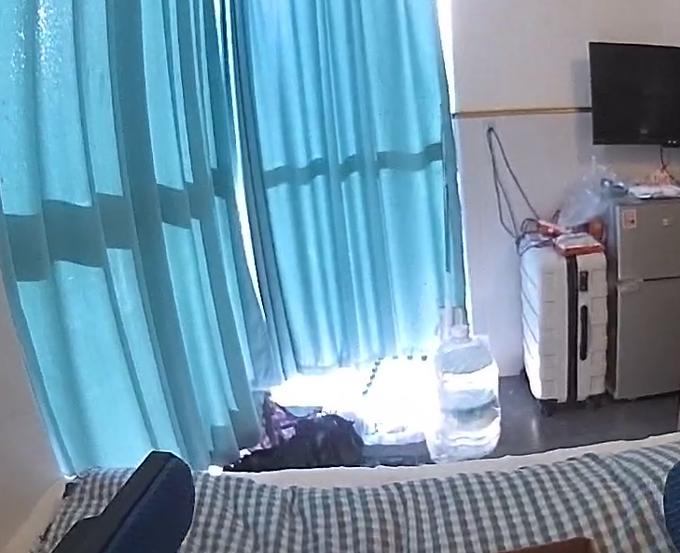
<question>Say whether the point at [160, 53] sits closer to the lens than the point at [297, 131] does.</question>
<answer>Yep</answer>
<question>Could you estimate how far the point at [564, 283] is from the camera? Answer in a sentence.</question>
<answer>It's roughly 6.4 ft from the lens.</answer>
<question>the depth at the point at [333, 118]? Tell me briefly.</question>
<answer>7.9 ft, roughly.</answer>
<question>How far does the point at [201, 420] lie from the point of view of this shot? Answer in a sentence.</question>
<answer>The point at [201, 420] sits about 5.9 ft away.</answer>
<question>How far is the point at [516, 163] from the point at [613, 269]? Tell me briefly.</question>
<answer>Just about 2.0 ft.</answer>
